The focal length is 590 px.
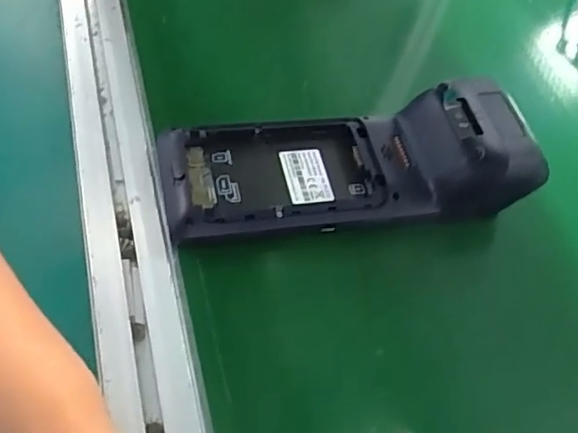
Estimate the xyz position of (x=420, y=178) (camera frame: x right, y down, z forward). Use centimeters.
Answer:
(7.9, -2.3, 35.2)

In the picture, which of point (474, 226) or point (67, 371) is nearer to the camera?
point (67, 371)

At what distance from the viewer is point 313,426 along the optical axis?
759 mm

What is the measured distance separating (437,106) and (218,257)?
157mm

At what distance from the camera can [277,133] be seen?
360 millimetres

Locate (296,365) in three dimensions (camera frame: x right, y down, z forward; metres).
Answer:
(0.010, 0.193, 0.757)

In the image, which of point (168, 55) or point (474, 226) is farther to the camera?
point (168, 55)

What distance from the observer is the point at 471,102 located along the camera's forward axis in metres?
0.345

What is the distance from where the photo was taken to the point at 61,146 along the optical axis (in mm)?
412

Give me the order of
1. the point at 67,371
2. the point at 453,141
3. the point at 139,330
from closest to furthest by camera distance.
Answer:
1. the point at 67,371
2. the point at 139,330
3. the point at 453,141

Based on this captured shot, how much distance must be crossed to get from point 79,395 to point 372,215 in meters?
0.185

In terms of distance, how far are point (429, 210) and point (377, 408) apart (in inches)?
18.92

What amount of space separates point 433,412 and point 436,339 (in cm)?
9.4

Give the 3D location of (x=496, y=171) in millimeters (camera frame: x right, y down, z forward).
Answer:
(116, -25, 329)

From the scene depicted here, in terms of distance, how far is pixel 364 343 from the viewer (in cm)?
74.3

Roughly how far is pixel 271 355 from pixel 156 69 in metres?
0.379

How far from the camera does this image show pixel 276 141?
359mm

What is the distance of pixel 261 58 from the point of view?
65.9 centimetres

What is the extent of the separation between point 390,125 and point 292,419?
0.513 meters

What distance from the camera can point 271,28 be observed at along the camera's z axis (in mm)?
609

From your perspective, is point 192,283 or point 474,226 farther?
point 474,226

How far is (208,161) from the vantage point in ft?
1.141

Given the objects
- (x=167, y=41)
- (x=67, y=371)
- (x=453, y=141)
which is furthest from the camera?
(x=167, y=41)
